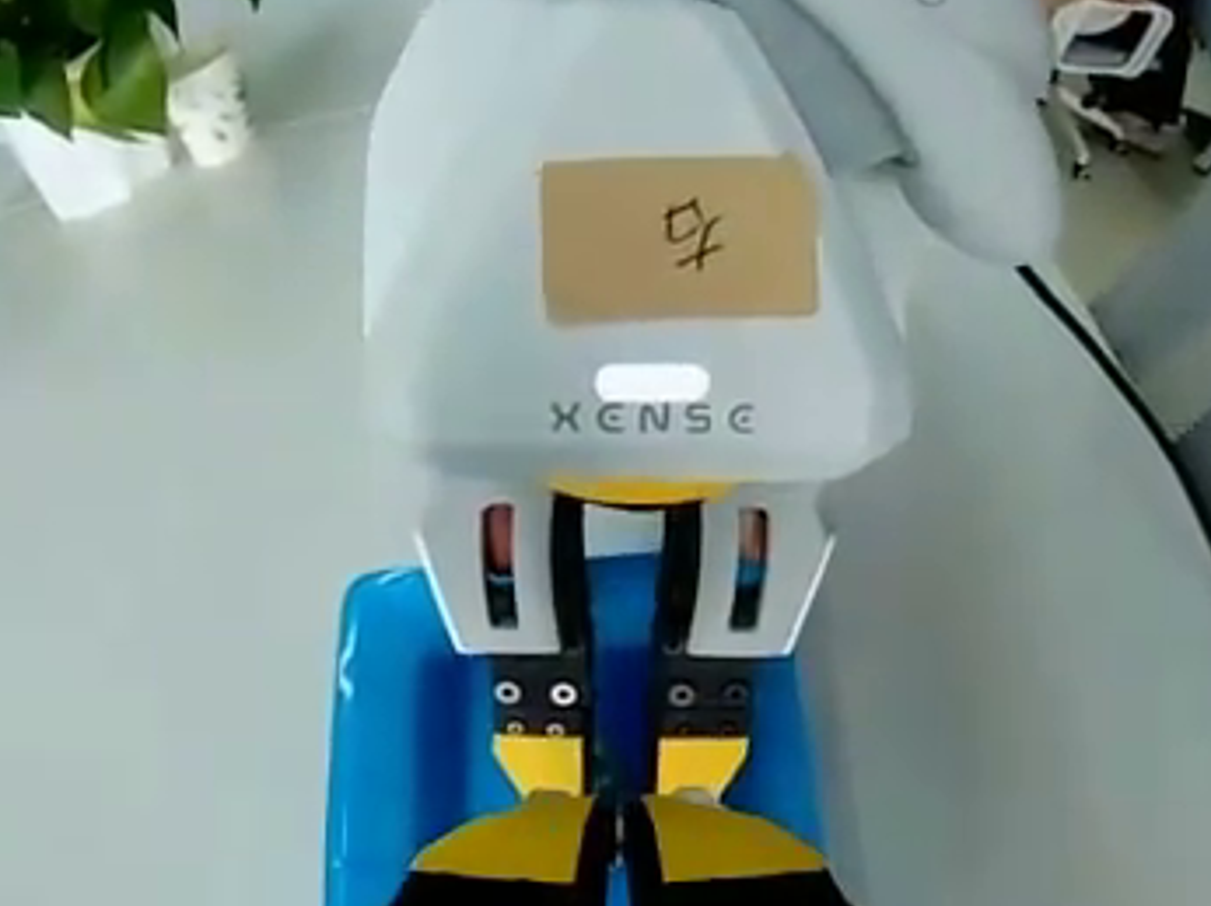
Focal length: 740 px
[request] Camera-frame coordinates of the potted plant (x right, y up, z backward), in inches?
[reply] [-13.4, 9.9, -12.8]
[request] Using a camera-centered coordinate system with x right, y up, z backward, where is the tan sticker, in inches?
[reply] [0.1, 0.8, -2.6]
